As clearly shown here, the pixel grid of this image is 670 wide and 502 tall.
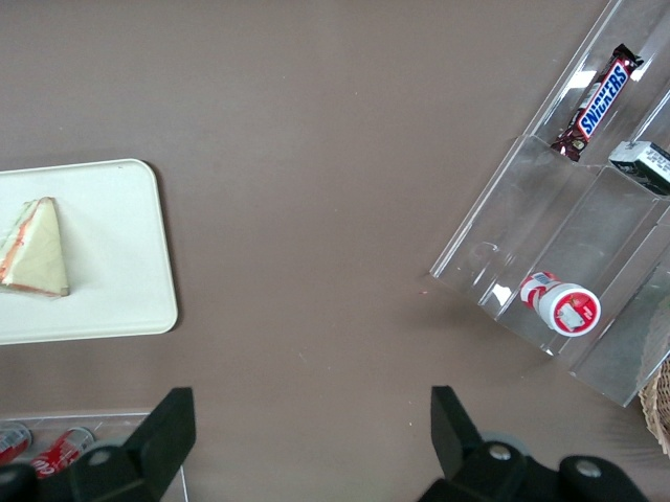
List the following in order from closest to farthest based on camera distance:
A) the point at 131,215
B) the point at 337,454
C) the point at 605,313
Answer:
1. the point at 605,313
2. the point at 131,215
3. the point at 337,454

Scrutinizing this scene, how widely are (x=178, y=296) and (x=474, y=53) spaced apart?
536 mm

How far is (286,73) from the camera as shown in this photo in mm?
561

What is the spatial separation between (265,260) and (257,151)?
157 mm

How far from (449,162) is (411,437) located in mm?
419

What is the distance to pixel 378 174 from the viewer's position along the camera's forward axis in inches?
22.72

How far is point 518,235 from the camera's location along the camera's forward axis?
0.577 m

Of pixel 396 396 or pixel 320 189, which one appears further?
pixel 396 396

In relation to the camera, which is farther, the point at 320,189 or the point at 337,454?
the point at 337,454

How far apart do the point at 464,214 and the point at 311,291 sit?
0.801ft

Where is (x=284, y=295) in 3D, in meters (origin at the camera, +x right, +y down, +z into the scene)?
(-0.085, 0.070, 0.615)

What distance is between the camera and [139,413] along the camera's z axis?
0.670 m

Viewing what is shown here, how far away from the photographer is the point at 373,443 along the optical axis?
0.650 m

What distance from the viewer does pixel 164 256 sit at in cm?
61.2

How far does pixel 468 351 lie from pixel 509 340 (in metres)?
0.060

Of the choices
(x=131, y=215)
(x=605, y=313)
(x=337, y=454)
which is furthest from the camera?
(x=337, y=454)

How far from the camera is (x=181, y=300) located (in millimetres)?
625

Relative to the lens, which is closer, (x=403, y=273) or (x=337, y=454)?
(x=403, y=273)

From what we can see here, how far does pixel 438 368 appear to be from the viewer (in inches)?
24.44

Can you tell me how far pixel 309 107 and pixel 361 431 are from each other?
49.0cm

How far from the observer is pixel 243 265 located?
0.609 metres

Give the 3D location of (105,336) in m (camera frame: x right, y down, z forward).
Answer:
(-0.362, 0.136, 0.641)

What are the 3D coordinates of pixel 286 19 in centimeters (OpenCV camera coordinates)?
(-7.3, -30.3, 55.2)
